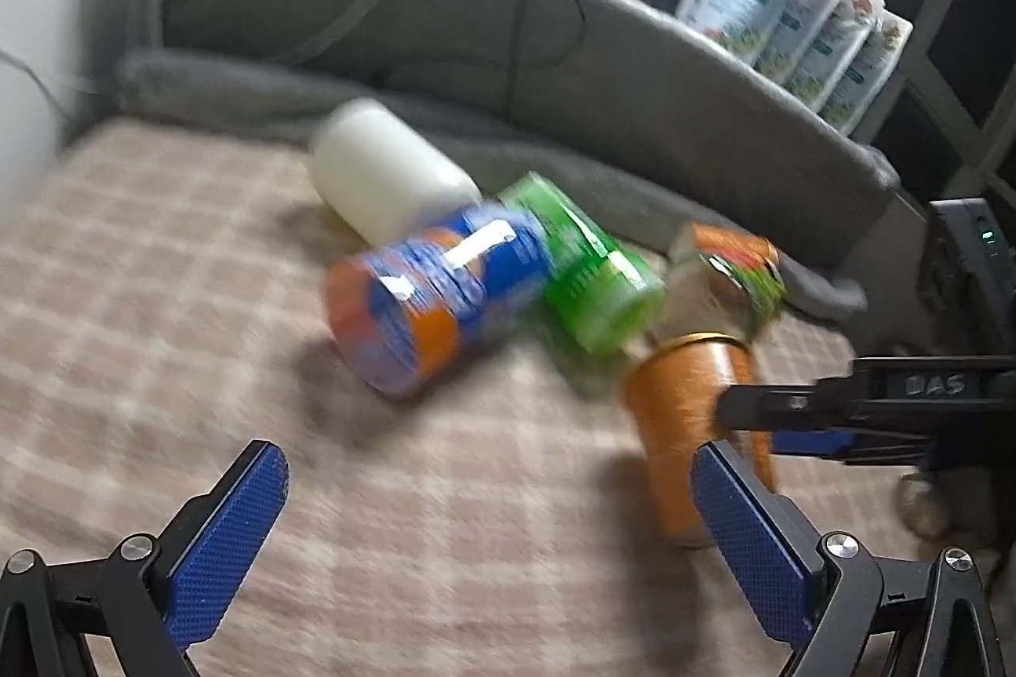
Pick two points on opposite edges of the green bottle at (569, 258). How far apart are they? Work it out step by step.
Actual span ≈ 12.5 cm
Opposite edges: (508, 190), (638, 333)
Span in the image = √((638 - 508)² + (333 - 190)²) = 193 px
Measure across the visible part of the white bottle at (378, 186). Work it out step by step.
Actual span ≈ 6.8 cm
Opposite edges: (347, 221), (423, 138)
Span in the image = √((423 - 347)² + (221 - 138)²) = 113 px
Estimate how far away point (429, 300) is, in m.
0.203
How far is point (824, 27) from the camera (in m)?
0.426
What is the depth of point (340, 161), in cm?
26.8
